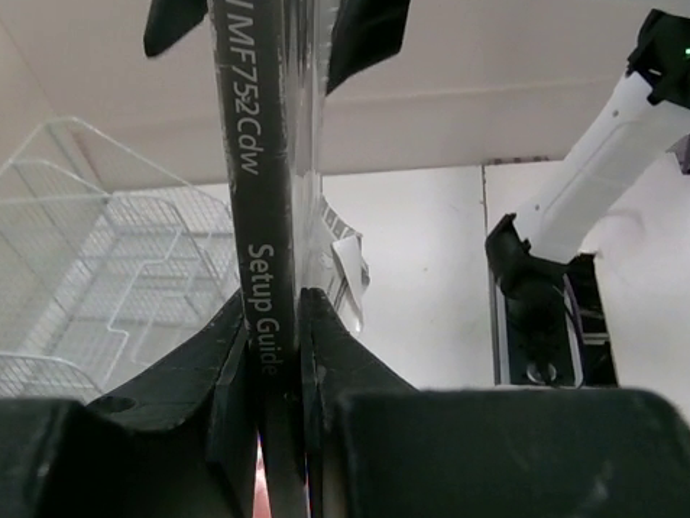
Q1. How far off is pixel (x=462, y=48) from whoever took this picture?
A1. Maybe 79.8 centimeters.

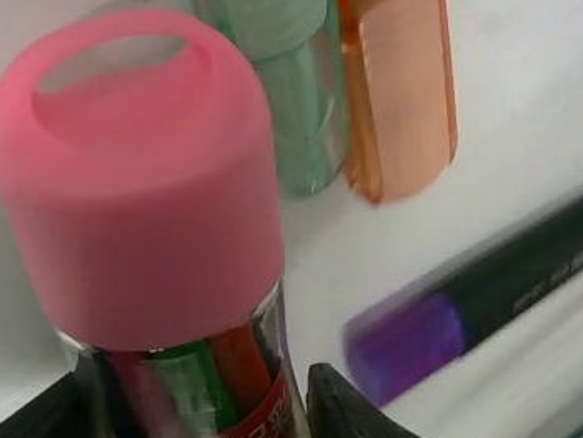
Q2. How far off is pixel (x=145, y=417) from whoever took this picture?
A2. Maybe 11.0 centimeters.

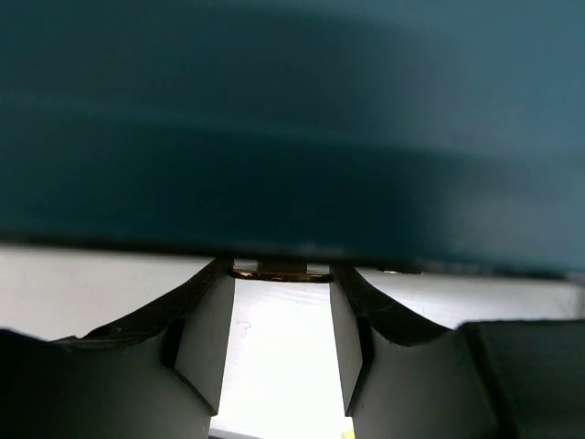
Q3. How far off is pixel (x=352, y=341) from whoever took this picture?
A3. Maybe 9.3 centimeters.

